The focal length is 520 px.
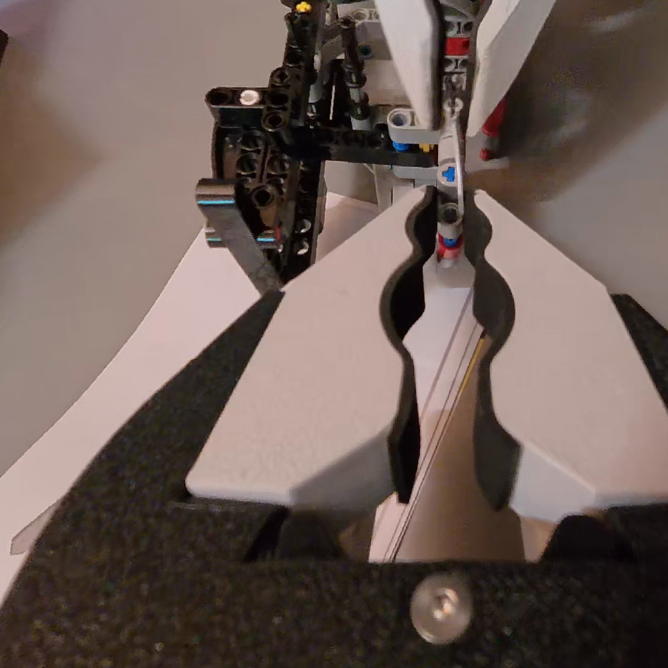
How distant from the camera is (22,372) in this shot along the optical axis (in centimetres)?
24.3

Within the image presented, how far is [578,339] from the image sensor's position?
8.1 cm

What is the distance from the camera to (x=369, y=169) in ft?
0.675

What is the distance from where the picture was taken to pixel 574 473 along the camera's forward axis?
0.064m

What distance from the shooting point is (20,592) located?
0.069 metres

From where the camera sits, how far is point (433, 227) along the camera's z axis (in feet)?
0.416

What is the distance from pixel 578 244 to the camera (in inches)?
6.31
